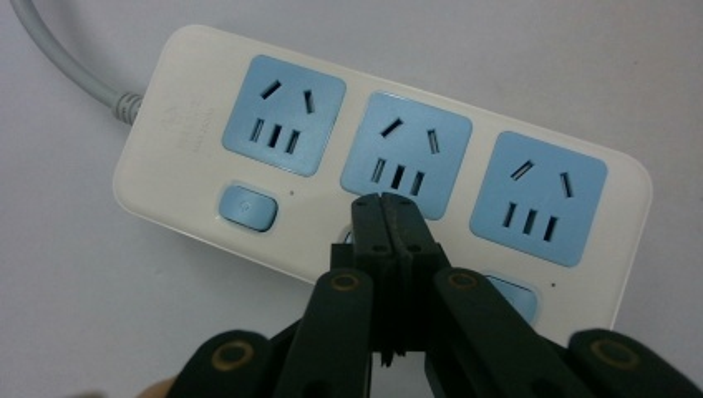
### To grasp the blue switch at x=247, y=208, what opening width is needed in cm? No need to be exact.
1

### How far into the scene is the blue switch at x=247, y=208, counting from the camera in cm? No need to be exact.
12

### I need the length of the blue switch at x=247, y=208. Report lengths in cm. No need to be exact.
2

